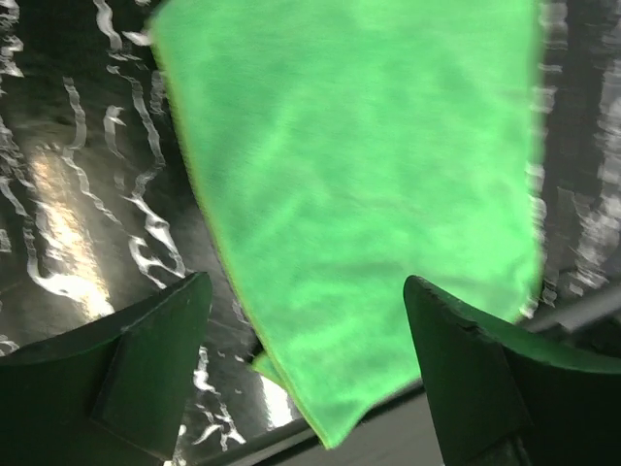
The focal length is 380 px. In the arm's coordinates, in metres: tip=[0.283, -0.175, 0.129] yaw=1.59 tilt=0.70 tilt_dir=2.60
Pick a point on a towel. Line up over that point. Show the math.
Towel: pixel (356, 140)
Going straight down, the gripper lands at: (237, 218)
Gap right in the image ~ 0.088 m
Gap up in the image ~ 0.050 m
Image right, in the arm's axes = (cos(yaw), sin(yaw)) = (cos(1.59), sin(1.59)) = (-0.019, 1.000)
Image up, in the arm's axes = (-sin(yaw), cos(yaw)) = (-1.000, -0.019)
Move = gap right * image right + gap up * image up = 0.088 * (-0.019, 1.000) + 0.050 * (-1.000, -0.019) = (-0.052, 0.087) m
Target = tip + move = (0.283, -0.175) + (-0.052, 0.087) = (0.231, -0.088) m
Length of the move = sqrt((-0.052)**2 + 0.087**2) = 0.101 m
Lined up already (within 0.02 m)? 0.101 >= 0.02, so no
